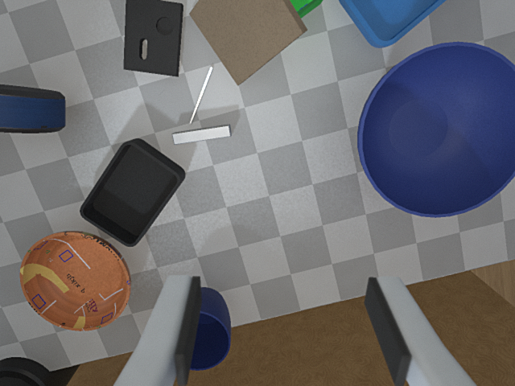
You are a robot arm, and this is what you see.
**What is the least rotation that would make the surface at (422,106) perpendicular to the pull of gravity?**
0°.

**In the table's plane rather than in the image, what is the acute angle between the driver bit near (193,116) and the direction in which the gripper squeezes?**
67°.

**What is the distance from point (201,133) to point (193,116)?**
2.2 cm.

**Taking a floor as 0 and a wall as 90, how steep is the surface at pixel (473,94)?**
50°.

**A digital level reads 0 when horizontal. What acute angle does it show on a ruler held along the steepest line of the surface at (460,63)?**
61°.

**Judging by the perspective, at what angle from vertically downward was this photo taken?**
15°.

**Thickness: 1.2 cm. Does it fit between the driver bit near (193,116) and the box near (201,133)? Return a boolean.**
False

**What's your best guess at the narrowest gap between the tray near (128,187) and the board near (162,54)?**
6.6 cm.

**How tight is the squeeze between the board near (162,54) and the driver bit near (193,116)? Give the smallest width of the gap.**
2.6 cm.

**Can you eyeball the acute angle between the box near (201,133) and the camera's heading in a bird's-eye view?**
82°.

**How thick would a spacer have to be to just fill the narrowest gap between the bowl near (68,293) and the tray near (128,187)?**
0.7 cm.

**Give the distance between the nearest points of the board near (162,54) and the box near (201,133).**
5.3 cm.

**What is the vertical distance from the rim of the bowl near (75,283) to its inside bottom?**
2.6 cm.

